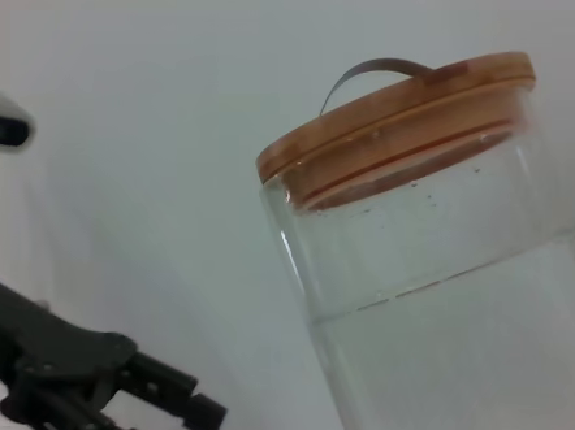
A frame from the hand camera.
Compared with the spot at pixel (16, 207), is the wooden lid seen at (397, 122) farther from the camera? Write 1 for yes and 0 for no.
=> 0
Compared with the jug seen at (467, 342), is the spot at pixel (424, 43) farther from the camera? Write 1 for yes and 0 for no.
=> 1
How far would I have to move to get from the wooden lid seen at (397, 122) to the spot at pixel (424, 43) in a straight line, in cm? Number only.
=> 25.9
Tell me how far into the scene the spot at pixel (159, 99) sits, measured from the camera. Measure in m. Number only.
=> 0.833
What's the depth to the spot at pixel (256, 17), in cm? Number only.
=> 71.7
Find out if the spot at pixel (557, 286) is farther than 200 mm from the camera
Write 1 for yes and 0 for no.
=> 1
